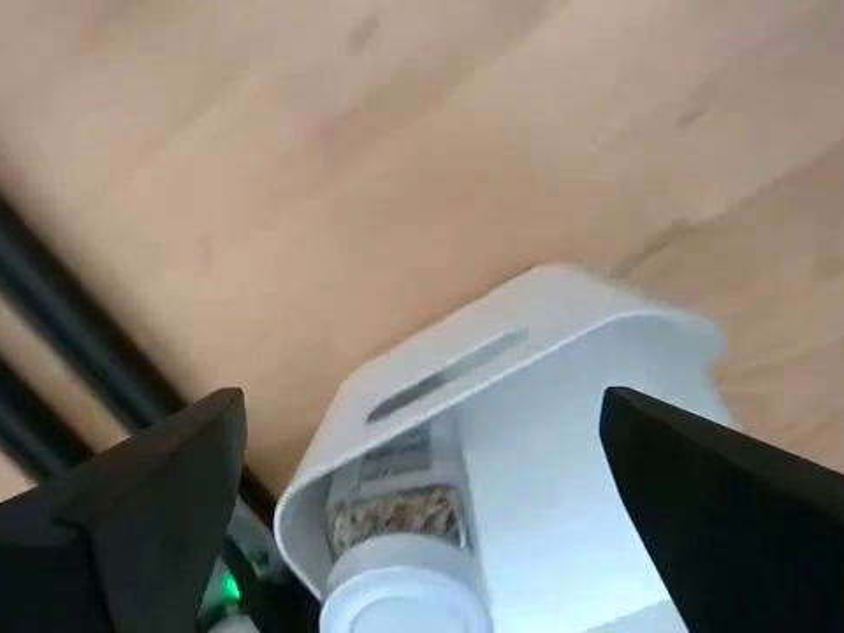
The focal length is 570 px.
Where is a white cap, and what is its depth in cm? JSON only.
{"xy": [403, 581], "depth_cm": 13.7}
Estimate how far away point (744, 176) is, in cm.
20.2
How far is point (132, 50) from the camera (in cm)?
19.7
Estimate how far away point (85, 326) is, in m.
0.219
